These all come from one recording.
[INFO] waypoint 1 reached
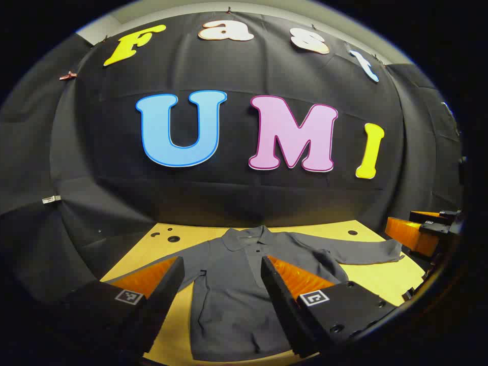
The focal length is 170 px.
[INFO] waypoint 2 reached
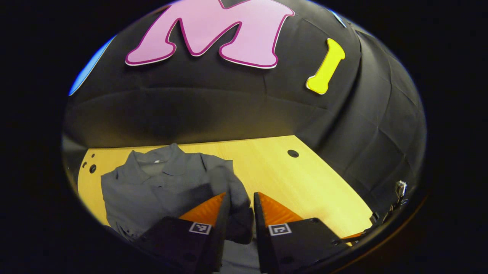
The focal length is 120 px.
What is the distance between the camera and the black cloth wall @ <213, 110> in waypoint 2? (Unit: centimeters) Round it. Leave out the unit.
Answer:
32
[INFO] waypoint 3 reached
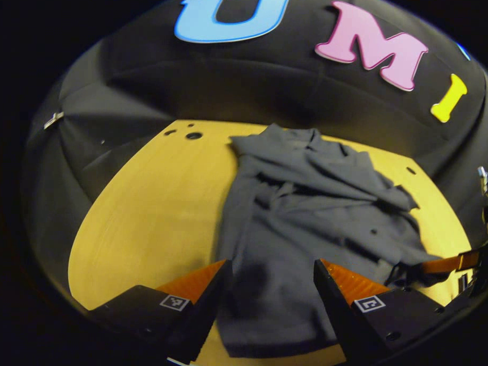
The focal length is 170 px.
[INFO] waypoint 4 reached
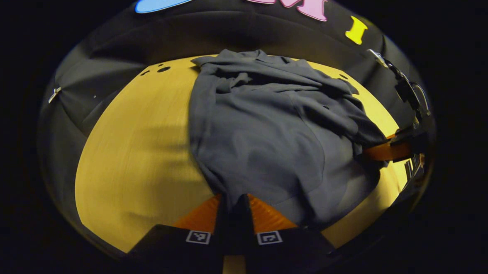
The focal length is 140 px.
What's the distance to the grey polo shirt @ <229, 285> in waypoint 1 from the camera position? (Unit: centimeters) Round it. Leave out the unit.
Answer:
35
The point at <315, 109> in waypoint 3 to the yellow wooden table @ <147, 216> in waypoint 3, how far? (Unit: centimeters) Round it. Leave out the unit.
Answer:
55
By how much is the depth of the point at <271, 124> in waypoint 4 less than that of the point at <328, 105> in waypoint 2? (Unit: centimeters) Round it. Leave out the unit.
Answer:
25
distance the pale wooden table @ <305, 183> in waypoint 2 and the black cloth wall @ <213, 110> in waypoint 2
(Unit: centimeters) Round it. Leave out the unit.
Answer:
38
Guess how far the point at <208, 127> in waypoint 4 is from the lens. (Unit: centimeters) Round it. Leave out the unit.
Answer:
18
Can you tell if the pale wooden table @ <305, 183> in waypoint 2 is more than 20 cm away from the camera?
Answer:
yes
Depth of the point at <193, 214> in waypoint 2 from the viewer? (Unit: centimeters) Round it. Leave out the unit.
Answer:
8
